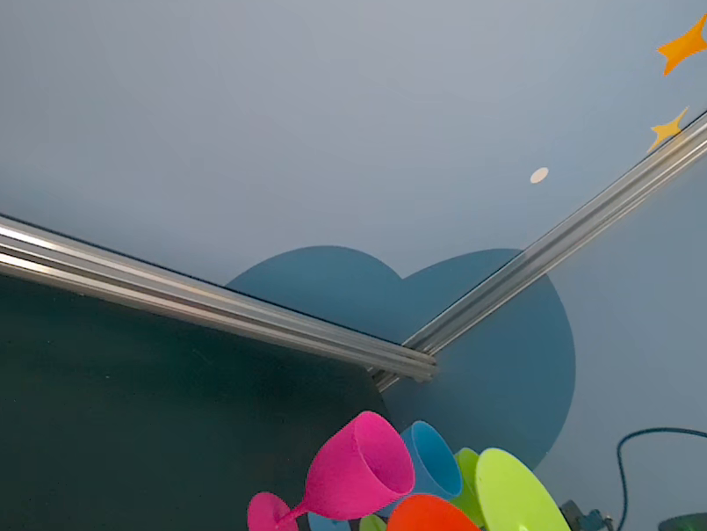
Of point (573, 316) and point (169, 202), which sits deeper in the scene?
point (573, 316)
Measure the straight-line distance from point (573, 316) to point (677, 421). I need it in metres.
0.186
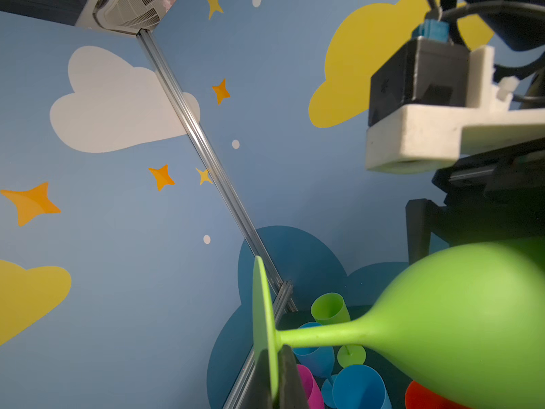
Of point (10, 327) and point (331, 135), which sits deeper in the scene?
point (331, 135)
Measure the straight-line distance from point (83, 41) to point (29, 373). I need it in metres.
0.597
